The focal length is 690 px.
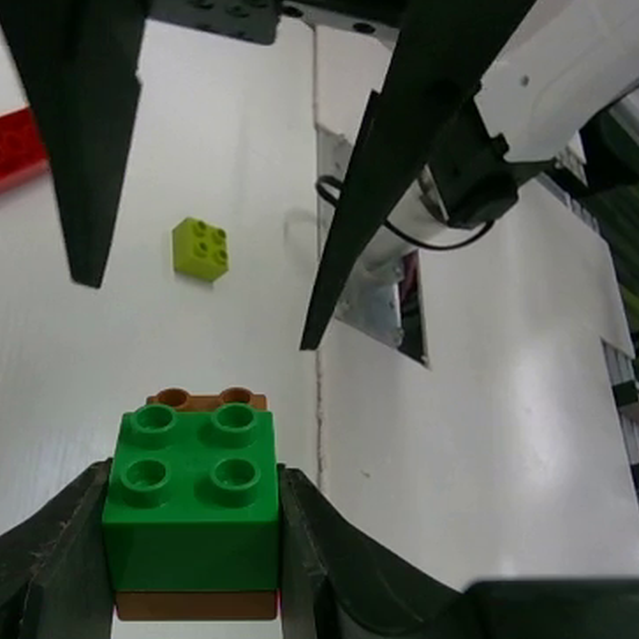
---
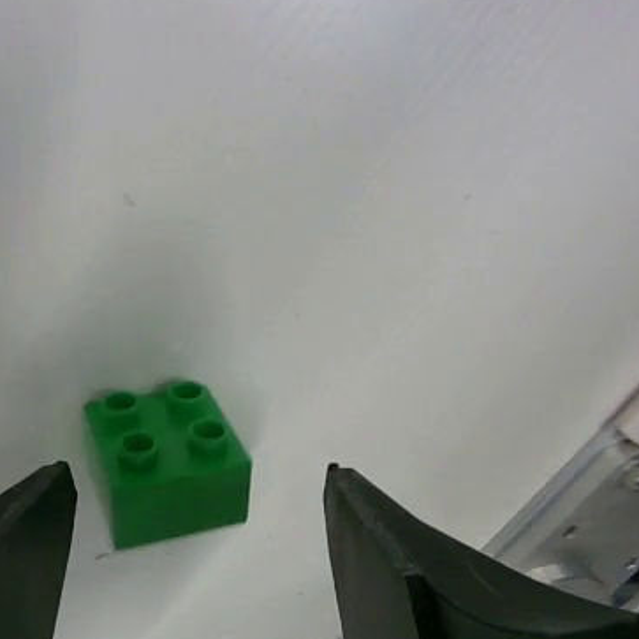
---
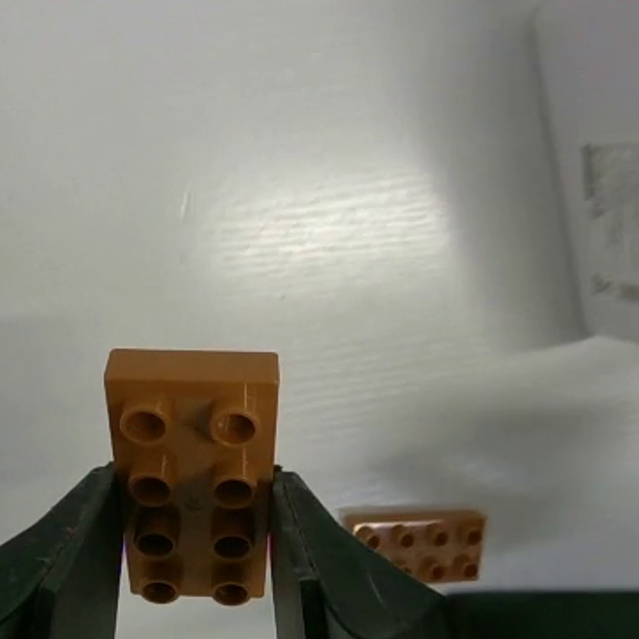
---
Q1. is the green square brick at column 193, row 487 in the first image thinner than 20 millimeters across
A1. Nope.

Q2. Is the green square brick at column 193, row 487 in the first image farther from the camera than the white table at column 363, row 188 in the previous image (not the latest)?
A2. Nope.

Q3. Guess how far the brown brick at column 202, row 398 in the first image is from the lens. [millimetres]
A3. 151

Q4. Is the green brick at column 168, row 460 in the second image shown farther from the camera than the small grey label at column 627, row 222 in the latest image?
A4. Nope.

